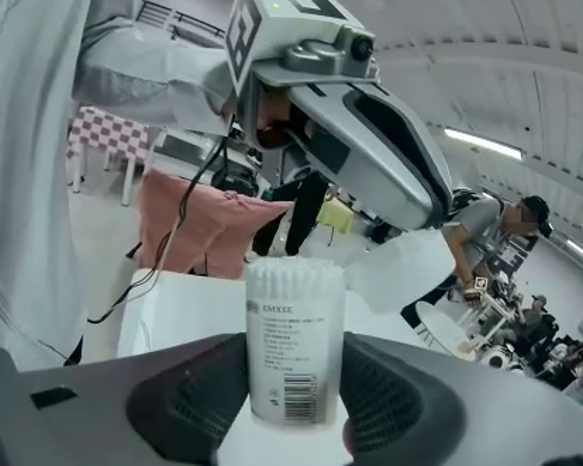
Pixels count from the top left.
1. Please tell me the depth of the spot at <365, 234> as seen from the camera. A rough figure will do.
~545 cm.
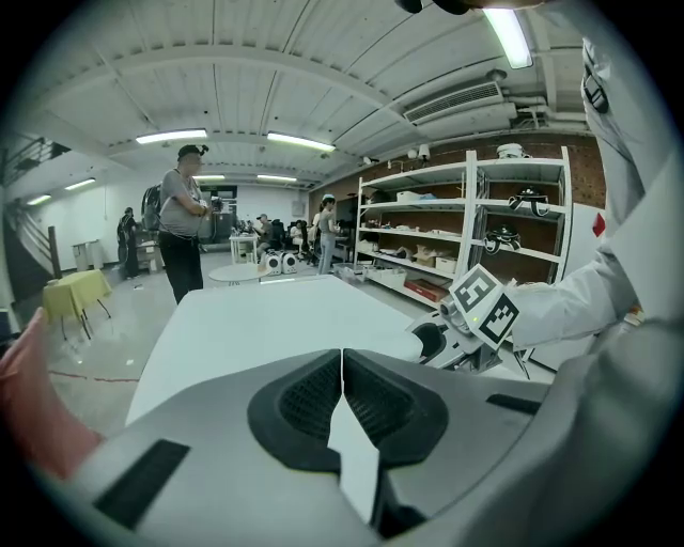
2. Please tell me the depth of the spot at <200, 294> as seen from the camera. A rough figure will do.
~47 cm.
